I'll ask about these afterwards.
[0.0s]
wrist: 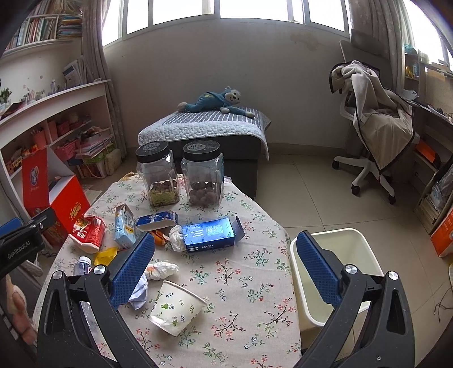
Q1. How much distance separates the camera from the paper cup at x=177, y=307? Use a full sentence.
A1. The scene depth at the paper cup at x=177, y=307 is 21.2 centimeters.

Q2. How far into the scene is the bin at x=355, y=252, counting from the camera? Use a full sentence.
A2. The range from the camera to the bin at x=355, y=252 is 35.3 centimeters.

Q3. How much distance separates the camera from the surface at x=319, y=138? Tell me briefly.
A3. The depth of the surface at x=319, y=138 is 123.8 centimeters.

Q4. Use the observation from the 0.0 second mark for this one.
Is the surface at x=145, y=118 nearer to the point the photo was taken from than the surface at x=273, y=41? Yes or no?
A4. no

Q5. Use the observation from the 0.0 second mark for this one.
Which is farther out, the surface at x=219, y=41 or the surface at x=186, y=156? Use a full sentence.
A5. Between the surface at x=219, y=41 and the surface at x=186, y=156, the more distant from the lens is the surface at x=219, y=41.

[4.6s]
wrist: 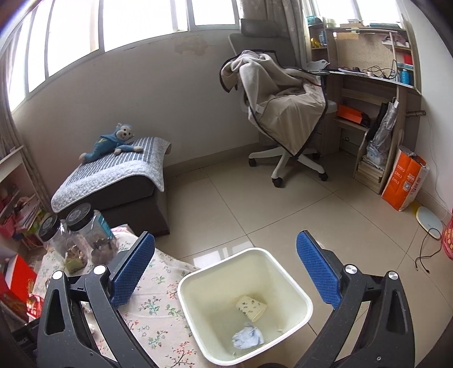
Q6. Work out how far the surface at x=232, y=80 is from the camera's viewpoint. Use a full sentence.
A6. Looking through the camera, the surface at x=232, y=80 is about 93.8 centimeters away.

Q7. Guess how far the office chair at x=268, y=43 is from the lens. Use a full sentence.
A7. The estimated depth of the office chair at x=268, y=43 from the camera is 92.3 centimeters.

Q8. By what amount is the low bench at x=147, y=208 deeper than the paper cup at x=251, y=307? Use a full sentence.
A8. The low bench at x=147, y=208 is farther from the camera than the paper cup at x=251, y=307 by 24.4 centimeters.

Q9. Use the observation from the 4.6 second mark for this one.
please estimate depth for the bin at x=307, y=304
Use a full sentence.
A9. Judging by eye, the bin at x=307, y=304 is 24.8 centimeters from the camera.

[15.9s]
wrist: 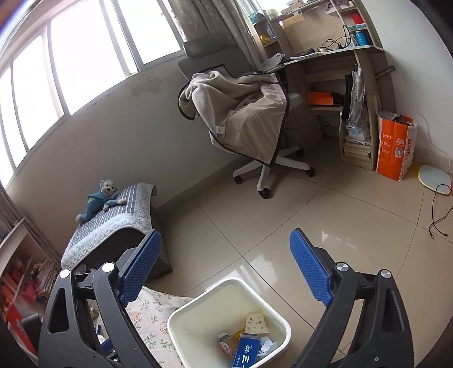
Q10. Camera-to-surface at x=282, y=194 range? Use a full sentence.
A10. The surface at x=282, y=194 appears at a camera distance of 97.9 centimeters.

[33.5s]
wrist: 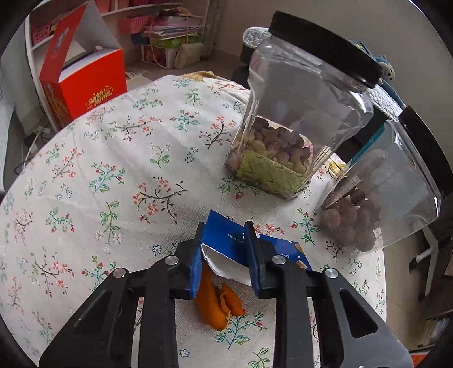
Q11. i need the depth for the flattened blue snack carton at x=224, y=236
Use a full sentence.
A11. The range from the camera to the flattened blue snack carton at x=224, y=236 is 12.1 centimeters.

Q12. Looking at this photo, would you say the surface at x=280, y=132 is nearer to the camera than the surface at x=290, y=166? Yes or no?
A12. yes

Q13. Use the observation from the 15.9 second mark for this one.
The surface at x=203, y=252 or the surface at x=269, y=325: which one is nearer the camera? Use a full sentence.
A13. Checking the surface at x=203, y=252 against the surface at x=269, y=325, the one with less depth is the surface at x=269, y=325.

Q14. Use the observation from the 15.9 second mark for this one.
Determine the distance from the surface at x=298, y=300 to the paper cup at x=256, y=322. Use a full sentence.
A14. The paper cup at x=256, y=322 lies at a distance from the surface at x=298, y=300 of about 16.9 centimeters.

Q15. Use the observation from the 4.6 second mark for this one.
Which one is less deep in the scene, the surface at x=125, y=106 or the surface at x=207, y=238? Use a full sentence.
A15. Of the surface at x=125, y=106 and the surface at x=207, y=238, the camera is closer to the surface at x=207, y=238.

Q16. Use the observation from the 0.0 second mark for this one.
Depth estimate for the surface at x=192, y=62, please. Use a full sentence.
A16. The picture puts the surface at x=192, y=62 at a depth of 97.2 centimeters.

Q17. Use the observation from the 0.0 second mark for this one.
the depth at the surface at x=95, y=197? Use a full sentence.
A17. The distance from the camera to the surface at x=95, y=197 is 90.0 centimeters.

